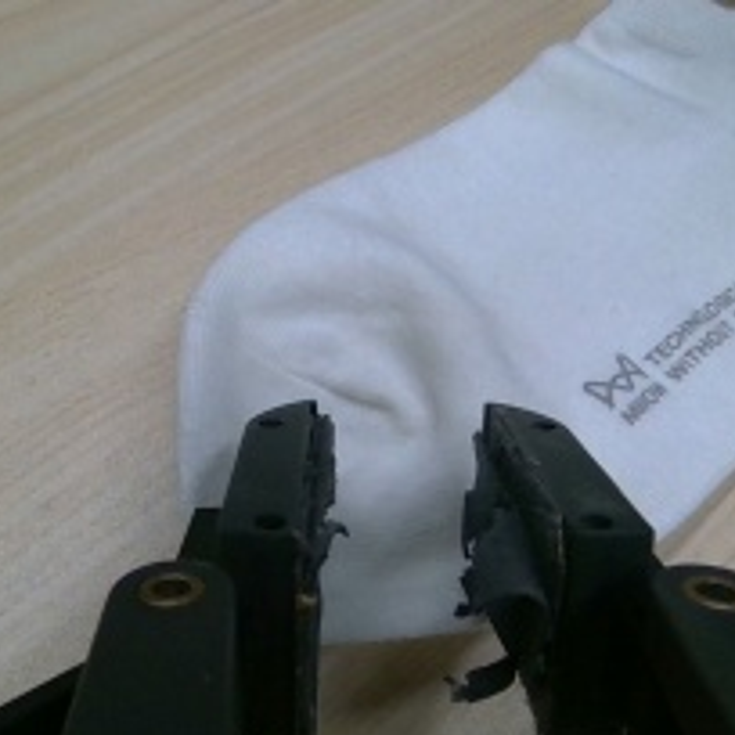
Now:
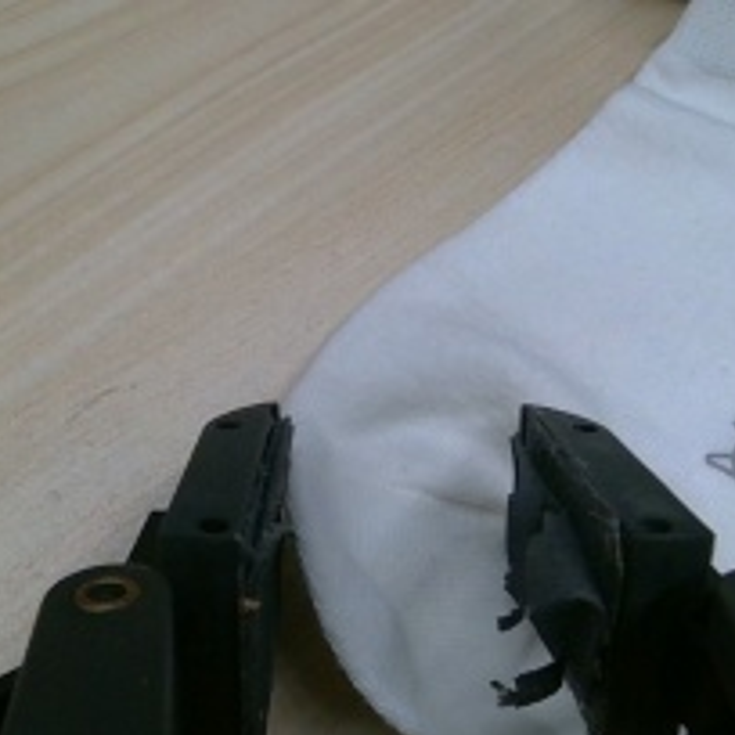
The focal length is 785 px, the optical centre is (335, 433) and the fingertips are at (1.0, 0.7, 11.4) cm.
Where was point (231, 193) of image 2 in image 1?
[211, 123]
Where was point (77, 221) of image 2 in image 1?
[65, 140]
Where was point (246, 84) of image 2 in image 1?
[233, 27]
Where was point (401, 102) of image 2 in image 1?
[377, 51]
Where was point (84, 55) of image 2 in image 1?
out of view
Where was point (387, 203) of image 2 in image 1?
[356, 140]
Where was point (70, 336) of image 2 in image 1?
[52, 241]
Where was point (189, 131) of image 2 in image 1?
[175, 66]
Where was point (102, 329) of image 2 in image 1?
[83, 236]
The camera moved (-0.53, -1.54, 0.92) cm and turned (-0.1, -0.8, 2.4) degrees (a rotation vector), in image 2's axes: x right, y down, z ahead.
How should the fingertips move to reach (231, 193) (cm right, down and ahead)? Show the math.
In image 1: (211, 123)
Lens distortion: small
Corrected for the turn = (211, 123) rotated by (0.1, 0.8, -2.4) degrees = (209, 127)
Disparity in y = 127 - 193 = -66 px
Pixels from centre = 127 - 433 = -306 px
Depth = (focal length * move down - pixels from centre * move ahead) / disparity = (785 * (-1.54) - (-306) * 0.92) / (-66) = (-1208.9 - (-281.52)) / (-66) = -927.38 / (-66) = 14.1 cm
Right of the camera = (x - centre x) * depth / focal length = (231 - 335) * 14.1 / 785 = -1.9 cm
Down from the camera = (y - centre y) * depth / focal length = (193 - 433) * 14.1 / 785 = -4.3 cm
From the fingertips = (right, down, depth) - fingertips = (-1.9, -4.3, 14.1) - (1.0, 0.7, 11.4) = (-2.9, -5.0, 2.7) cm
Between the fingers? no
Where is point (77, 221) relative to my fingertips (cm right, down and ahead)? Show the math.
In image 1: (65, 140)
Lens distortion: small
Corrected for the turn = (65, 140) rotated by (0.1, 0.8, -2.4) degrees = (65, 151)
Disparity in y = 151 - 221 = -70 px
Pixels from centre = 151 - 433 = -282 px
Depth = (focal length * move down - pixels from centre * move ahead) / disparity = (785 * (-1.54) - (-282) * 0.92) / (-70) = (-1208.9 - (-259.44)) / (-70) = -949.46 / (-70) = 13.6 cm
Right of the camera = (x - centre x) * depth / focal length = (77 - 335) * 13.6 / 785 = -4.5 cm
Down from the camera = (y - centre y) * depth / focal length = (221 - 433) * 13.6 / 785 = -3.7 cm
From the fingertips = (right, down, depth) - fingertips = (-4.5, -3.7, 13.6) - (1.0, 0.7, 11.4) = (-5.5, -4.4, 2.2) cm
Between the fingers? no
